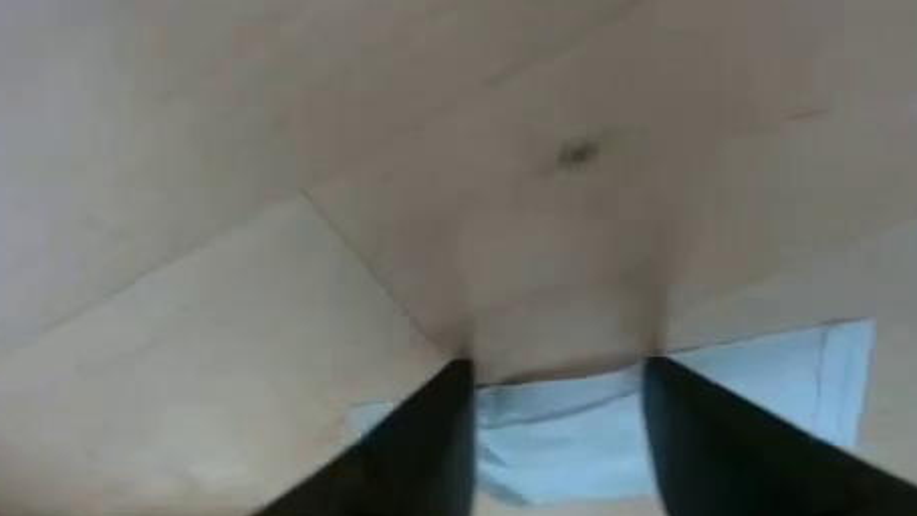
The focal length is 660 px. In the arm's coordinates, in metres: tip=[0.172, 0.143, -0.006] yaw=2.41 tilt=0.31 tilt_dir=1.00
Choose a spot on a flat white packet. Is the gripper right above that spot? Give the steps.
Flat white packet: at (563, 432)
Where the gripper would land: (555, 380)
Offset right in the picture: about 0.002 m
Offset up in the picture: about -0.011 m
Picture right, in the arm's axes = (cos(yaw), sin(yaw)) = (cos(2.41), sin(2.41)) = (-0.744, 0.668)
Picture up, in the arm's axes = (-sin(yaw), cos(yaw)) = (-0.668, -0.744)
Move = offset right * picture right + offset up * picture up = 0.002 * (-0.744, 0.668) + (-0.011) * (-0.668, -0.744) = (0.006, 0.010) m
Goal = tip + move = (0.172, 0.143) + (0.006, 0.010) = (0.178, 0.153) m
Length of the move = sqrt(0.006^2 + 0.010^2) = 0.012 m
Lined up (within 0.02 m)? 0.012 < 0.02, so yes
